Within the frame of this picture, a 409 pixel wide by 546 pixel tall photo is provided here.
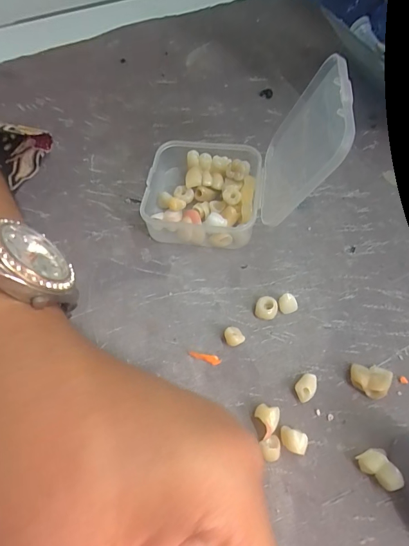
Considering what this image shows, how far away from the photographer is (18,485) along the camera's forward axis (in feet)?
0.242

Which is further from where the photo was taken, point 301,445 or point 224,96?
point 224,96

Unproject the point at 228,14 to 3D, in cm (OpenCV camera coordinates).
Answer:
(1.9, -20.0, 27.9)

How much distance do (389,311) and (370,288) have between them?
13mm

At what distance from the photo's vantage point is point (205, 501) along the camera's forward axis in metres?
0.077

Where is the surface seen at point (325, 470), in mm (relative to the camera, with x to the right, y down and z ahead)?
(44, 71, 130)

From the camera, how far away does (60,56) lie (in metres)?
0.265

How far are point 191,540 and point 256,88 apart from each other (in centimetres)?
24.0

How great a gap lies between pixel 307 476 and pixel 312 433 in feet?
0.049

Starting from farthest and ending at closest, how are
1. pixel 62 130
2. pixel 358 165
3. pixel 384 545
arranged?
pixel 62 130 → pixel 358 165 → pixel 384 545

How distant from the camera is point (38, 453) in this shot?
7.6cm

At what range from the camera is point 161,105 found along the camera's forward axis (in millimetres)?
232

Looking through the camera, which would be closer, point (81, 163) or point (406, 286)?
point (406, 286)

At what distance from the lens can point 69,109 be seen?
0.758 feet

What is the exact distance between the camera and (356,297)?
162mm

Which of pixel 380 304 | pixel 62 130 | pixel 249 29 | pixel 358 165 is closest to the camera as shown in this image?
pixel 380 304

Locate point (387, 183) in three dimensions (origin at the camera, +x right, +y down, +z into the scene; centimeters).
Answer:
(9.8, -4.8, 19.4)

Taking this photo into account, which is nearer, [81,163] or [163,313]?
[163,313]

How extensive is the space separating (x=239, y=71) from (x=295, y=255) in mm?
147

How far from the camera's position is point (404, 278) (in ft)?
0.541

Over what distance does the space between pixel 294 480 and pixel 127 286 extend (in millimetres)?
105

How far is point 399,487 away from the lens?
121 millimetres

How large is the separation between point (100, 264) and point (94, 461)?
0.369ft
